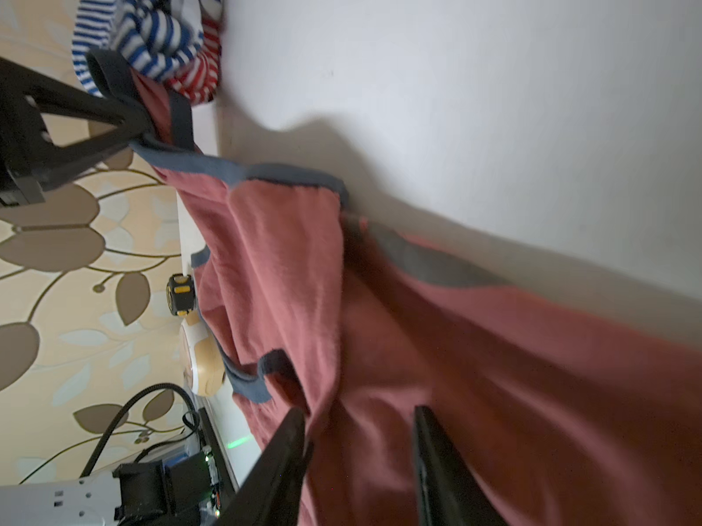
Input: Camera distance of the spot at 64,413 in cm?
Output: Roughly 63.0 centimeters.
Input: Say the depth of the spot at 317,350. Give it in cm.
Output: It's roughly 10.5 centimeters from the lens.
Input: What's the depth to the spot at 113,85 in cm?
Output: Estimated at 22.7 centimeters.
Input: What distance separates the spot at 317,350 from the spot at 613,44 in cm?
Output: They're about 10.8 centimeters apart.
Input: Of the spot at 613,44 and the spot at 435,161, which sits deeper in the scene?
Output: The spot at 435,161 lies farther out.
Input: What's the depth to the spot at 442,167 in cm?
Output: 9.4 centimeters from the camera.
